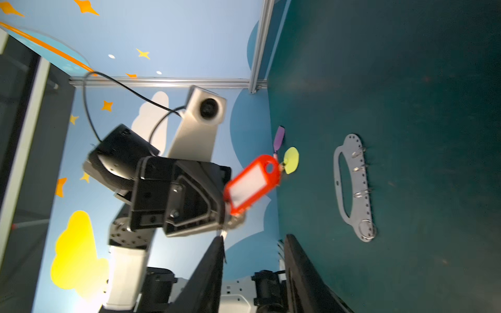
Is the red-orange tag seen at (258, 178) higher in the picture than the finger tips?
yes

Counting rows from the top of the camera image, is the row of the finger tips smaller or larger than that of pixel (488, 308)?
smaller

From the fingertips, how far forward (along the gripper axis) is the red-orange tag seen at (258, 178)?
1.7 cm

